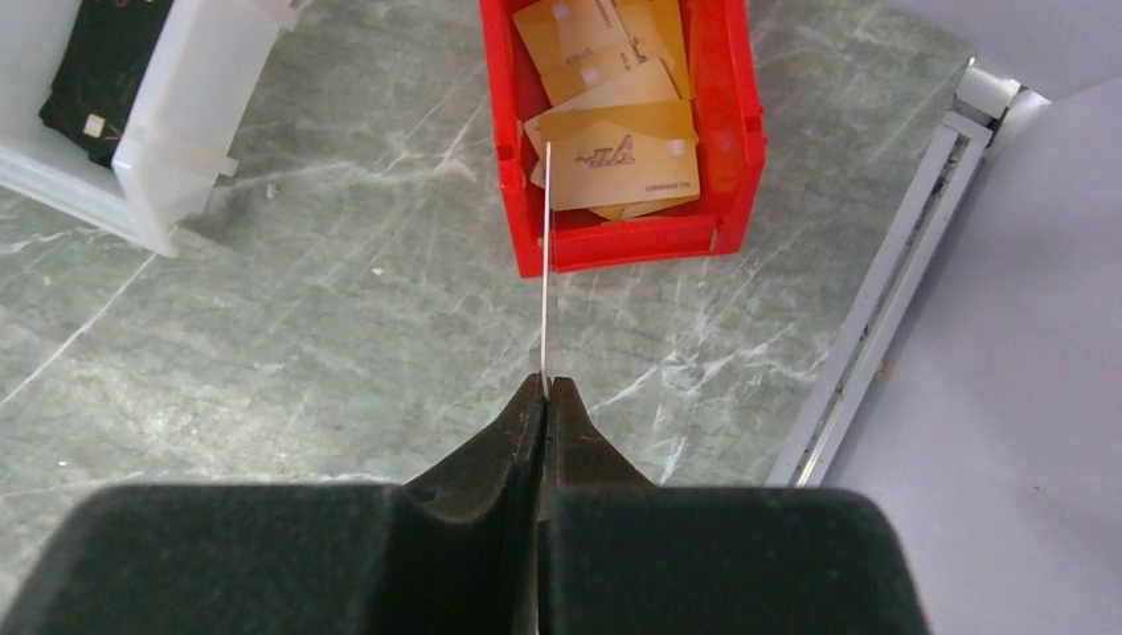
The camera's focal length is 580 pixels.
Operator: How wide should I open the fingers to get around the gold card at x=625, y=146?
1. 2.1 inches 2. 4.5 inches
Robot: 1.
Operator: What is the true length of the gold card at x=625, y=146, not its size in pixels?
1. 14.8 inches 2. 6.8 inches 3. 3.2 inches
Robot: 3.
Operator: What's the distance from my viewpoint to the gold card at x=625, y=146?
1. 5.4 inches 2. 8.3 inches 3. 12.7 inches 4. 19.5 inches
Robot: 3.
